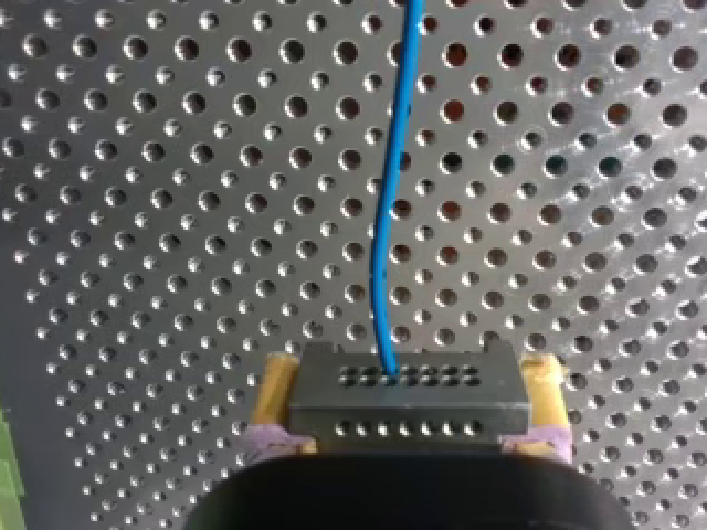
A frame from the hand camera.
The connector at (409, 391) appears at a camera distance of 115 millimeters.
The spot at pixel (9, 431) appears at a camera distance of 360 millimeters.
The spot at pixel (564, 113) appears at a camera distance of 246 millimeters.
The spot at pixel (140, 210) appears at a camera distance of 290 millimeters.
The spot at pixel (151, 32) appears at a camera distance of 256 millimeters.
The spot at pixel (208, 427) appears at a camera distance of 340 millimeters.
